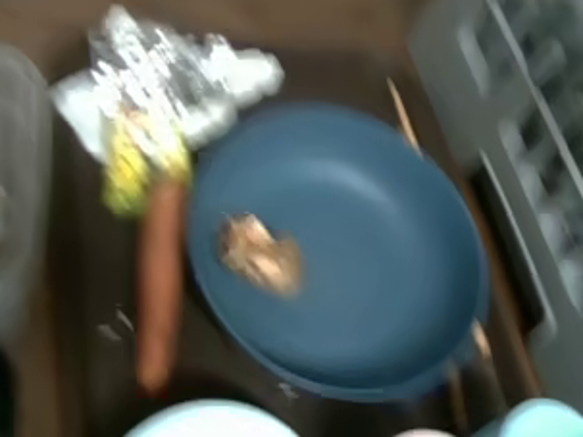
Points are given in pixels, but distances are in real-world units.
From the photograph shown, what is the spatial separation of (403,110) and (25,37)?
295 mm

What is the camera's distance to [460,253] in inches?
16.97

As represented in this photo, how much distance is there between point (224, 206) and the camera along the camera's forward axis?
40.9 cm

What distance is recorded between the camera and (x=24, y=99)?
0.323 m

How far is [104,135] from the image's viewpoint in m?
0.412

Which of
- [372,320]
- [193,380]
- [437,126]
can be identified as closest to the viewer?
[193,380]

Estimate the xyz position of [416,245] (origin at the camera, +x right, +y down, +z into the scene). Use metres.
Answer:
(0.092, 0.020, 0.452)

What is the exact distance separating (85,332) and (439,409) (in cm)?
22.9

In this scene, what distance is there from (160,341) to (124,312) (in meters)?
0.035

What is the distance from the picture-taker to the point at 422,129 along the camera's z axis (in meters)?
0.529

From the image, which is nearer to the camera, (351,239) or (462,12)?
(351,239)

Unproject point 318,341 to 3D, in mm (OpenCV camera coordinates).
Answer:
(18, 80, 402)

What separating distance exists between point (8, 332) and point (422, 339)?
250 mm

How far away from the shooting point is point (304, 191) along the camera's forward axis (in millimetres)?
452

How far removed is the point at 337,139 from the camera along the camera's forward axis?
45.0 centimetres

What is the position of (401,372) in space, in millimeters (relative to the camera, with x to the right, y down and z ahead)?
(69, 97, 385)

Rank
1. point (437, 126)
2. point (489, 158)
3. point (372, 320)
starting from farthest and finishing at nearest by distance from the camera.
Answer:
point (437, 126) > point (489, 158) > point (372, 320)

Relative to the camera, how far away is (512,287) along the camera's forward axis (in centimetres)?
47.9

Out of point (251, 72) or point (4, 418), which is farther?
point (251, 72)

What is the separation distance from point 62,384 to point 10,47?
0.800 ft

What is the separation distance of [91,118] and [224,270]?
132mm

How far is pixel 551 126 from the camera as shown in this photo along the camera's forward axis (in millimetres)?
437

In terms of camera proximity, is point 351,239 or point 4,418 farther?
point 351,239
